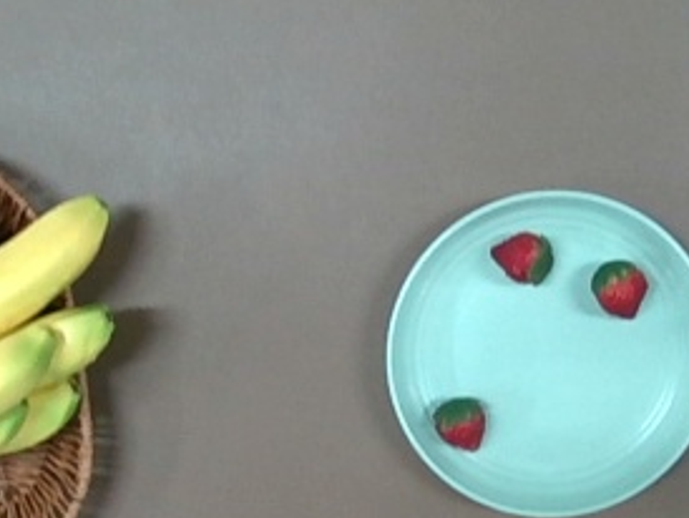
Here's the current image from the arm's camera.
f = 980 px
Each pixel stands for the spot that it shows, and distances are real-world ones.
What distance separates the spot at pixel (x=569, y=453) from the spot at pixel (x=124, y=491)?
roughly 290 millimeters

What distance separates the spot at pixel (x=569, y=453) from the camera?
roughly 596 millimeters

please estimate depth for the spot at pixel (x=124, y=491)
roughly 635 millimeters

